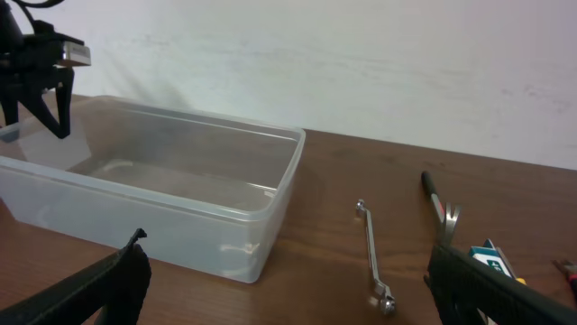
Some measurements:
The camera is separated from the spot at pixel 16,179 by two hundred eighty-four millimetres.
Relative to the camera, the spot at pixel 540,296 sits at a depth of sixty-four millimetres.
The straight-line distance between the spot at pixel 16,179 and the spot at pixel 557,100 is seven hundred eighty-eight millimetres.
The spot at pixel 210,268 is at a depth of two hundred eighty-six millimetres.
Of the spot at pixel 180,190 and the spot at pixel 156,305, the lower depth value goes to the spot at pixel 156,305.
